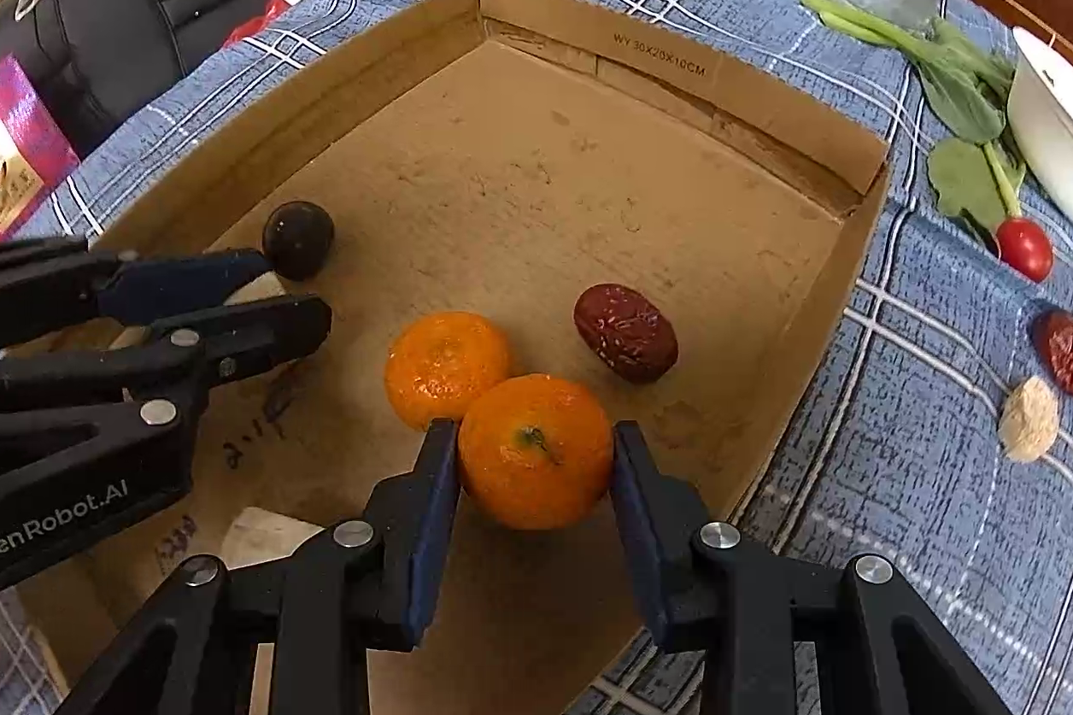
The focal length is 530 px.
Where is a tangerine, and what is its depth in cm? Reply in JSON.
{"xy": [535, 446], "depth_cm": 10.1}
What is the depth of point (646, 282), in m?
0.166
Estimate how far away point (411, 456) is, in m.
0.139
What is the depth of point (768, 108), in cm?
17.1
